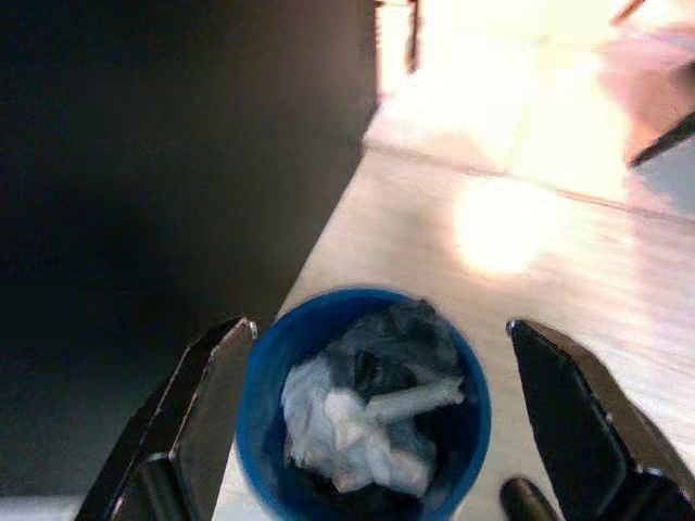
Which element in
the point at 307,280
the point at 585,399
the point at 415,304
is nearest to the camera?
the point at 585,399

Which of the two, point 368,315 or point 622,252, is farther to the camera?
point 622,252

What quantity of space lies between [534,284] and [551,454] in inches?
31.12

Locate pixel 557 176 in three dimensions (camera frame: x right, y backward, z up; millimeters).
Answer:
(439, -942, 176)

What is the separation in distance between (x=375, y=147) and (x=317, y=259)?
0.311 meters

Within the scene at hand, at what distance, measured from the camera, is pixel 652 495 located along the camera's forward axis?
0.223 feet

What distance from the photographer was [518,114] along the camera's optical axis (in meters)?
1.039

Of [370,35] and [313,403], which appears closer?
[313,403]

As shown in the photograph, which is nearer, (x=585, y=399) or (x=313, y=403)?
(x=585, y=399)

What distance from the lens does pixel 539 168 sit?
0.953 meters

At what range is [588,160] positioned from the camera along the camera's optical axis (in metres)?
0.965

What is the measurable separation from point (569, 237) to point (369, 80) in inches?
20.12

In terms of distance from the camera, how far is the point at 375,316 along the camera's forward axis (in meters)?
0.546

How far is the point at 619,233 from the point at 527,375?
0.914m

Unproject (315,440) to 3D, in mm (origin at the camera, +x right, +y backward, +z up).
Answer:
(-46, -556, -229)

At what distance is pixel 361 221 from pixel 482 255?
0.246 m

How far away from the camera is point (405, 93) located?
1.078m

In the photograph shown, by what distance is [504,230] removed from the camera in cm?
87.7

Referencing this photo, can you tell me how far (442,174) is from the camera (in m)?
0.949

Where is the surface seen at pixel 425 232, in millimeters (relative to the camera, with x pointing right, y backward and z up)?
(144, -876, 51)

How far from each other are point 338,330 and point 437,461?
212 mm

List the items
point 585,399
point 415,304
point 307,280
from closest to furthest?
point 585,399 < point 415,304 < point 307,280

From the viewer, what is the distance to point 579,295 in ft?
2.654
